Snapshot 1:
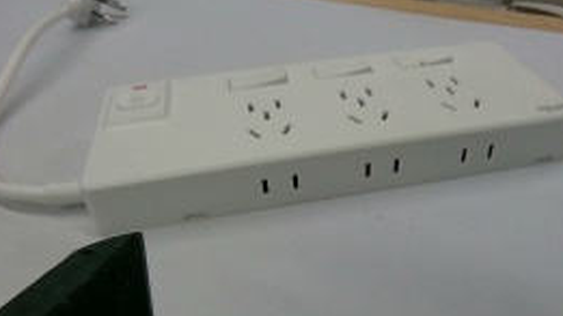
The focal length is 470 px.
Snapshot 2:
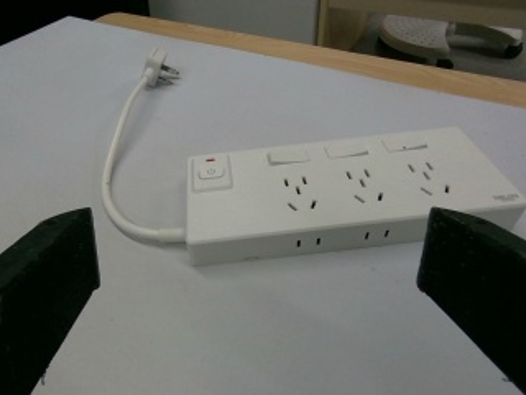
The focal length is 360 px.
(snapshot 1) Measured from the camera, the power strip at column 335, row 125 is 20.4 centimeters away.
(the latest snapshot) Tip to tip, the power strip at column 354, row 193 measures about 21.1 centimeters.
